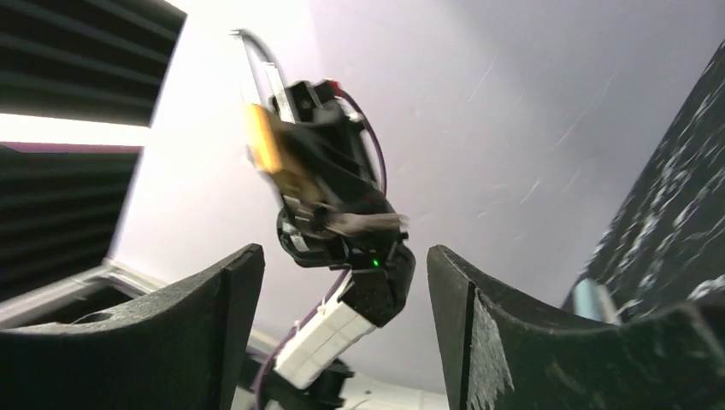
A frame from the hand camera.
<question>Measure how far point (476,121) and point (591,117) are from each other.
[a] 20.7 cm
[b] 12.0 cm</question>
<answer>a</answer>
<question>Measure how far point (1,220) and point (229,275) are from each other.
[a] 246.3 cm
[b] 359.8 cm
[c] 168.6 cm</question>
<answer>c</answer>
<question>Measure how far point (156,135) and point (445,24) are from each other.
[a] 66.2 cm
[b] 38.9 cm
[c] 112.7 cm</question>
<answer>a</answer>
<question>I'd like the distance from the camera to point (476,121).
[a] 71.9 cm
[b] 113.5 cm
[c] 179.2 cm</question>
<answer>a</answer>
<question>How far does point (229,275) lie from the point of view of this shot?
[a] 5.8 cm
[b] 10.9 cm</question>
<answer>b</answer>
